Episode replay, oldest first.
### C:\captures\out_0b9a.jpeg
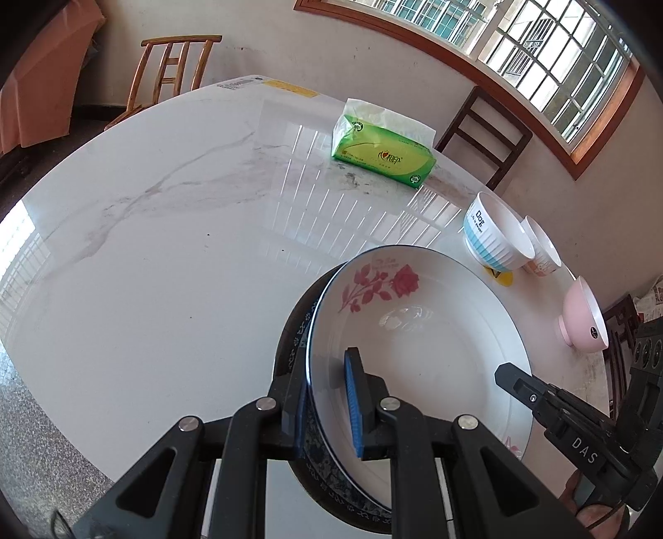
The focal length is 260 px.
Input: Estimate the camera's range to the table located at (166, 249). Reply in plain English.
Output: That's 6.5 inches.
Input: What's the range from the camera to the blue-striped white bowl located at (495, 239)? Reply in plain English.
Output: The depth is 9.6 inches.
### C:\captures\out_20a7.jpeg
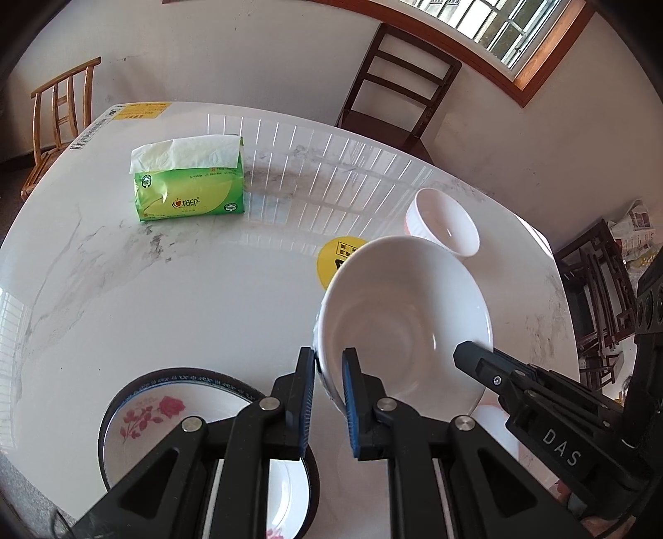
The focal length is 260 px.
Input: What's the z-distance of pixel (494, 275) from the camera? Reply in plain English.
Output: Maybe 15.6 inches.
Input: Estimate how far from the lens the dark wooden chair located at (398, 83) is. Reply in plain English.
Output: About 28.3 inches.
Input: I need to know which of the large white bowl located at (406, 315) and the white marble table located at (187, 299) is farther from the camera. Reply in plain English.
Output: Farther: the white marble table
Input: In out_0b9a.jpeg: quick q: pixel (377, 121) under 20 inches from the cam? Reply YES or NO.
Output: YES
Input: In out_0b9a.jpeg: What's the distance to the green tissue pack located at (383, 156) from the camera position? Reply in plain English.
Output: 11.4 inches or so.
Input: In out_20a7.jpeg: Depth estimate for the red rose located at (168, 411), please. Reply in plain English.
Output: Its depth is about 6.3 inches.
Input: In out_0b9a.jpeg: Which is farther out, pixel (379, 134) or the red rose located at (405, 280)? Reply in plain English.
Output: Pixel (379, 134).
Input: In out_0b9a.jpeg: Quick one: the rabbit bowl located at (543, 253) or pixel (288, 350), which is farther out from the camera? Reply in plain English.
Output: Probably the rabbit bowl located at (543, 253).
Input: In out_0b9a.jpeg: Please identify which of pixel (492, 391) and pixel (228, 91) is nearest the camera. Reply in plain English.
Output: Pixel (492, 391), by the look of it.
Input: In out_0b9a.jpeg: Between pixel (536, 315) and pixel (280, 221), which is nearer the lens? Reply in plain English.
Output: Looks like pixel (280, 221).
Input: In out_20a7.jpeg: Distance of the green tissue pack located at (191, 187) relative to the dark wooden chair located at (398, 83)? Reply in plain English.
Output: Close to 36.9 inches.
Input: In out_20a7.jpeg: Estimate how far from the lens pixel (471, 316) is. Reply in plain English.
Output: 5.8 inches from the camera.
